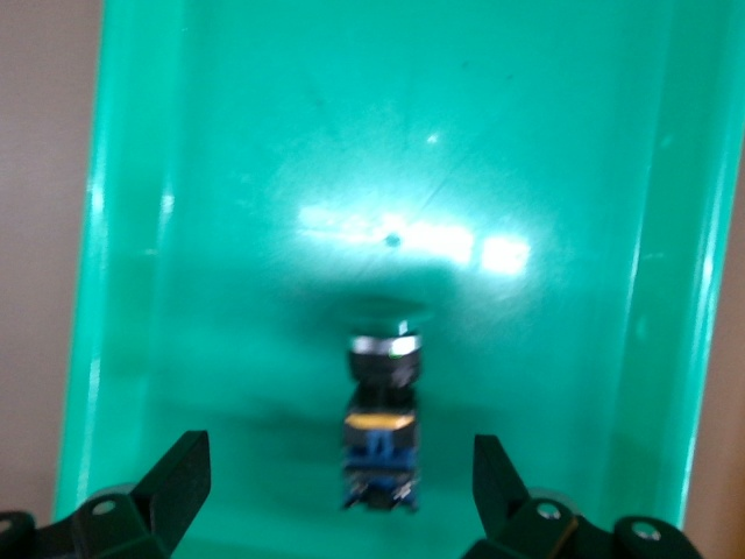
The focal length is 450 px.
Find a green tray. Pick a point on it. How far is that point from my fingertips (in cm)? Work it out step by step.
Where the fingertips would meet: at (345, 445), depth ≈ 16.4 cm
Green tray: at (510, 165), depth ≈ 19.6 cm
Forward = object depth - fingertip depth = 19.6 - 16.4 = 3.2 cm
Right of the fingertips ≈ 6.9 cm
Down from the fingertips ≈ -11.0 cm
Total distance = √(forward² + right² + down²) = √(3.2² + 6.9² + (-11.0)²) = 13.4 cm
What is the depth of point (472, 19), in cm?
19.4
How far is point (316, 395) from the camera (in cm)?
20.5
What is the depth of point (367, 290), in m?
0.202
